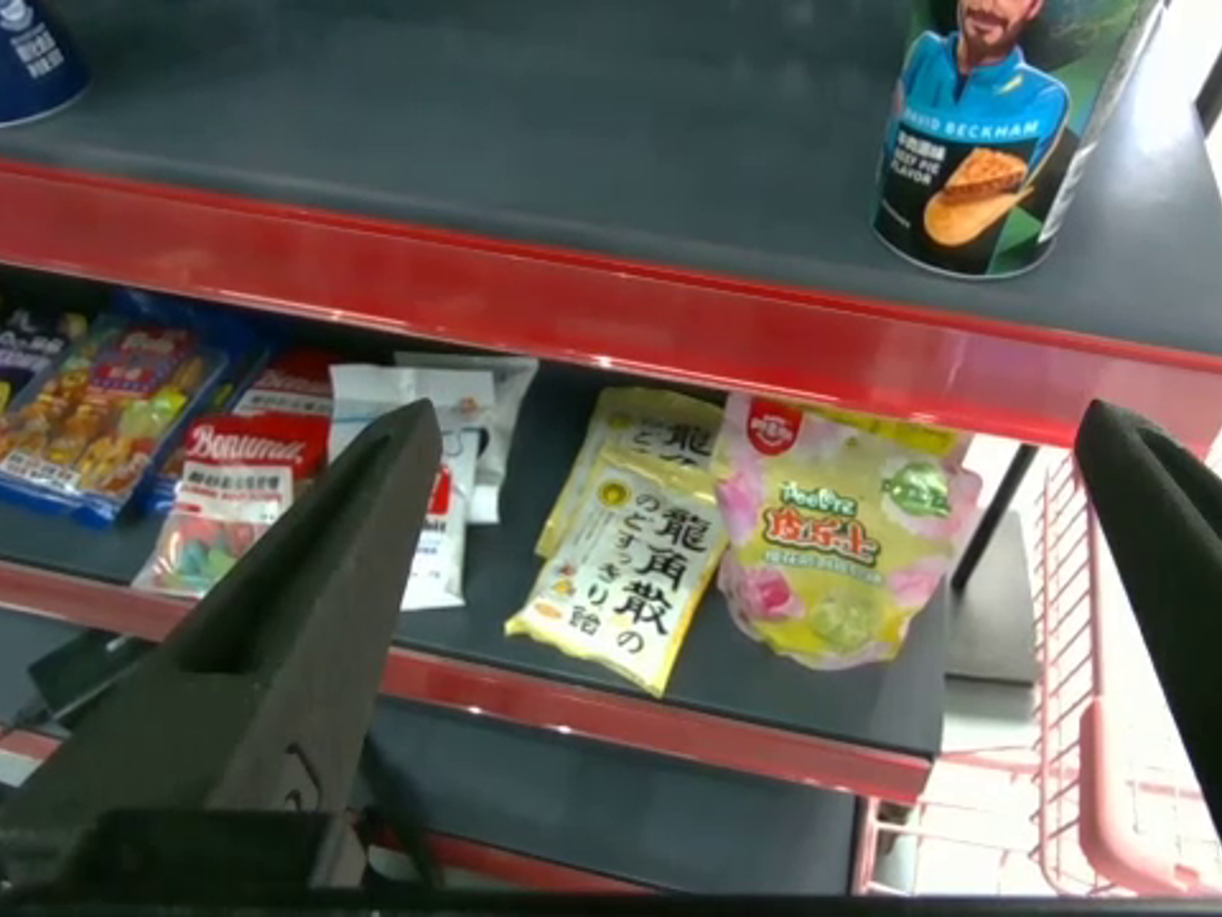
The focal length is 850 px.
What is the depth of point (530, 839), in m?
0.97
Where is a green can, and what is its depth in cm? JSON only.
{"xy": [1017, 67], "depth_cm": 23.2}
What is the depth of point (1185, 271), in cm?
29.5
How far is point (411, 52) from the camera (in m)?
0.40
